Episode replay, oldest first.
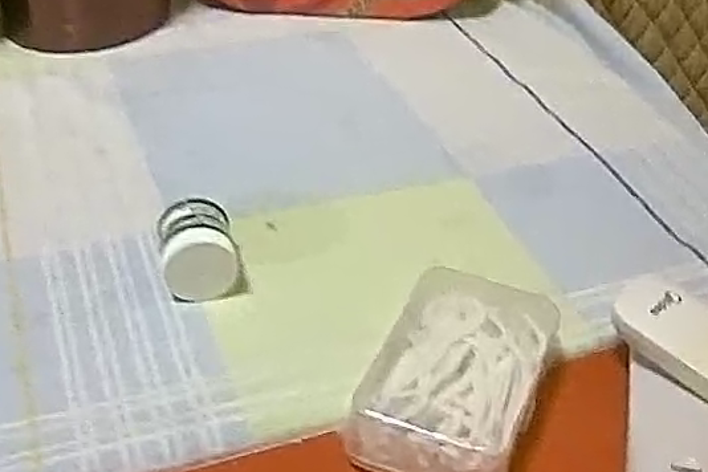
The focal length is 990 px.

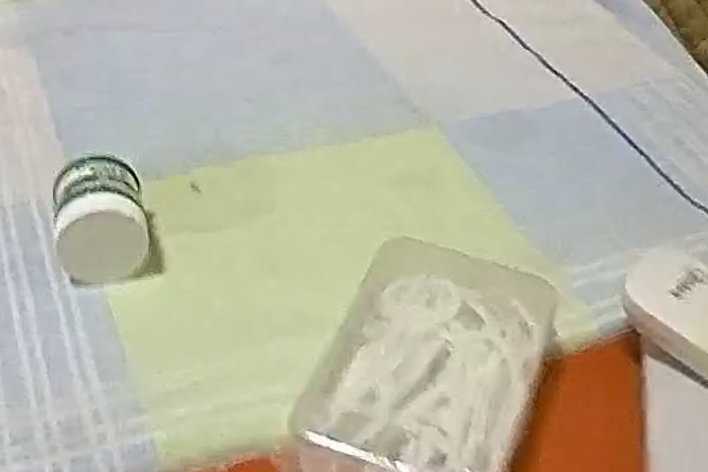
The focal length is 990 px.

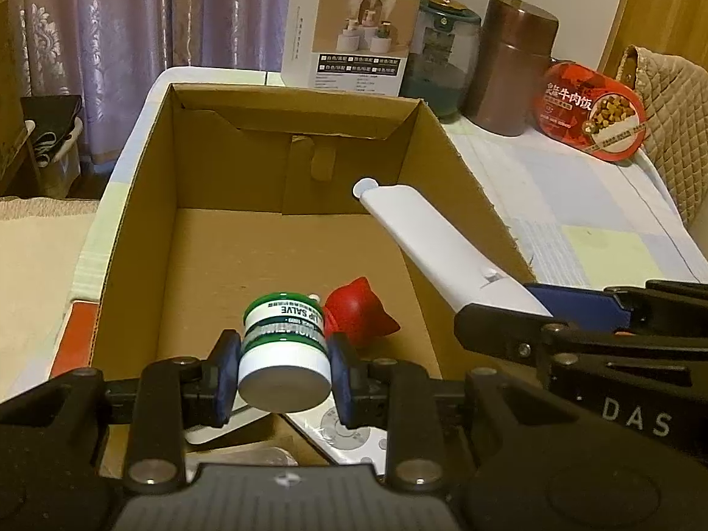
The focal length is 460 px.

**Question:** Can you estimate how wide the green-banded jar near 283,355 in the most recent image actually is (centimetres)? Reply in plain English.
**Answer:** Something like 3 cm.

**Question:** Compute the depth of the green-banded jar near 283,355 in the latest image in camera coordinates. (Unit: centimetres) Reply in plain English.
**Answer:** Maybe 13 cm.

